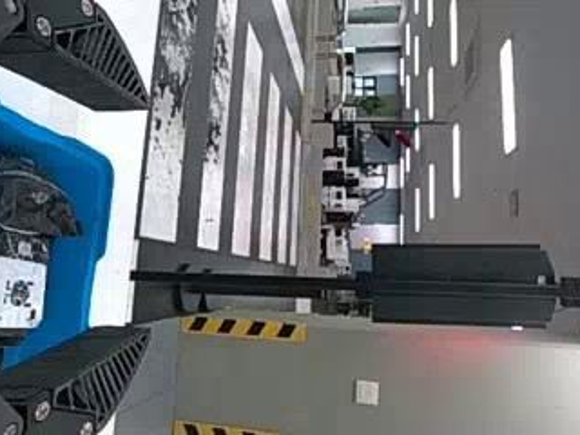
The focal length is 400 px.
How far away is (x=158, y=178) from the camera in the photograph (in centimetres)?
220.1

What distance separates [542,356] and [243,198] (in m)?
2.615

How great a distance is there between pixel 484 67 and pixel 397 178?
11.239ft

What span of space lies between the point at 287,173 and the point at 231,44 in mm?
2558

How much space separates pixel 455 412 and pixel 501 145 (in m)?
3.208

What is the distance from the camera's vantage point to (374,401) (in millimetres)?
2154

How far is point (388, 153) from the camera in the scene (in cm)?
811.2

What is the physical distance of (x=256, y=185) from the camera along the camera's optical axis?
4.156m

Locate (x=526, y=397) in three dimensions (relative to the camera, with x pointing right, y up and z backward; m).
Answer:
(1.217, -0.928, -2.003)

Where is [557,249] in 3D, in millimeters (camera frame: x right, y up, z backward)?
(2104, -249, -3061)

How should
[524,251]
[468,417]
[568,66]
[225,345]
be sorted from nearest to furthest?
[524,251]
[468,417]
[225,345]
[568,66]

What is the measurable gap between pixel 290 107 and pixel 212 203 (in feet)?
10.900

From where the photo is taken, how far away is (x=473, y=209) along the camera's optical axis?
494.8cm

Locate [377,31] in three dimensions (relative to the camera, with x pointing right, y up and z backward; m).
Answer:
(1.829, 3.867, -8.111)

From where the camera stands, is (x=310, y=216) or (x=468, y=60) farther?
(x=310, y=216)

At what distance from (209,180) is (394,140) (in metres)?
5.919

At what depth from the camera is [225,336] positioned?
7.922 ft

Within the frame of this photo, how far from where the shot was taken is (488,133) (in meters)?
4.643

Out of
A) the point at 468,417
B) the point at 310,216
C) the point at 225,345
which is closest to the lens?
the point at 468,417

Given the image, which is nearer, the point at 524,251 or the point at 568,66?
the point at 524,251

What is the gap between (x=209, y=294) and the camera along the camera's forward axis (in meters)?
2.849

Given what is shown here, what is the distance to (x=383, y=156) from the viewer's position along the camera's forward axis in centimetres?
812.7

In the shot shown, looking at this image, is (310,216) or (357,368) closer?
(357,368)
